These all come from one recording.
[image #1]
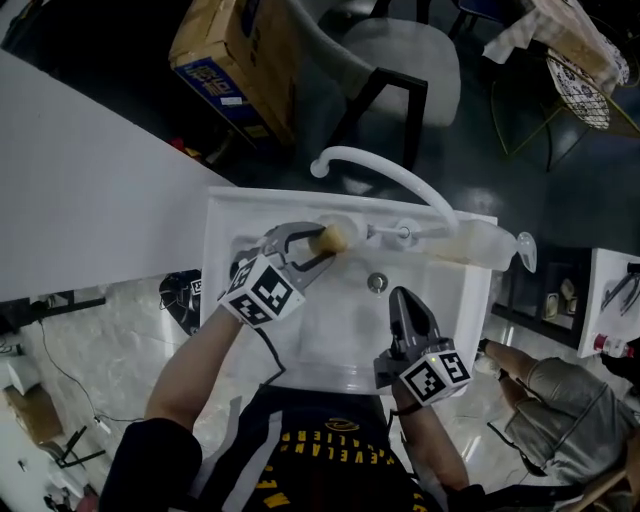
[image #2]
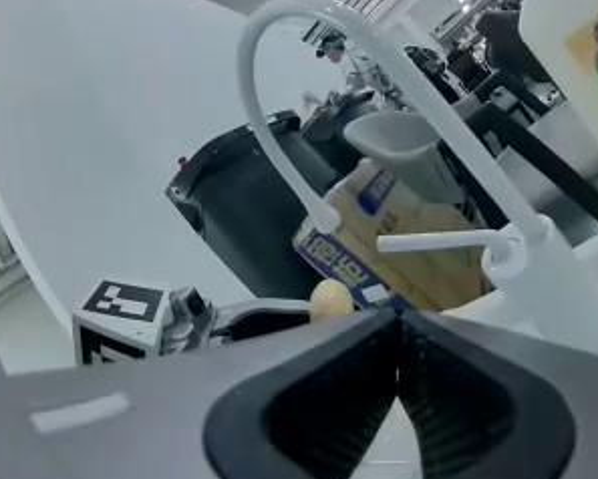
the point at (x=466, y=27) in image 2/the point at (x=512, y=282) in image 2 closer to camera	The point at (x=512, y=282) in image 2
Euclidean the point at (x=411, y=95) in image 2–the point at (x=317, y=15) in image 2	76 millimetres
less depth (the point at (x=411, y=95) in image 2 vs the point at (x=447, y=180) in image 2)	The point at (x=411, y=95) in image 2
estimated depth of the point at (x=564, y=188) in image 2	344 millimetres
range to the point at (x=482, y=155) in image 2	138 millimetres
